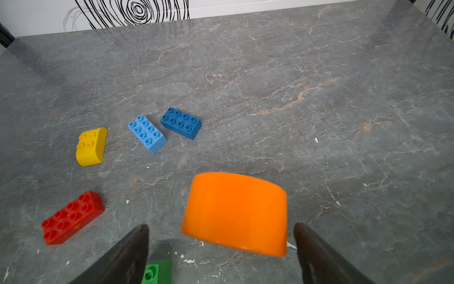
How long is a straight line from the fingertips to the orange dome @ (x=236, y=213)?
Roughly 1 in.
